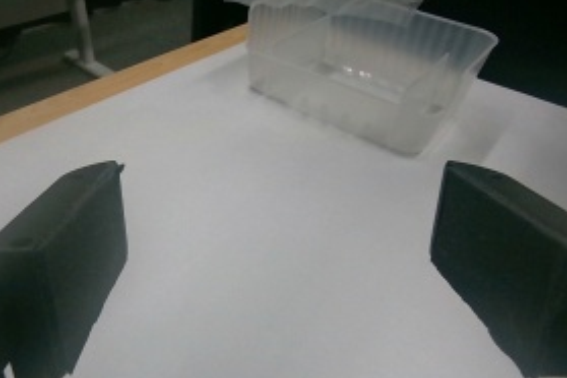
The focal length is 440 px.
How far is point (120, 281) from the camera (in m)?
0.302
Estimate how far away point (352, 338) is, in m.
0.283
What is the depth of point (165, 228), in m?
0.343
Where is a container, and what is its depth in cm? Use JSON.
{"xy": [364, 61], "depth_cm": 54.6}
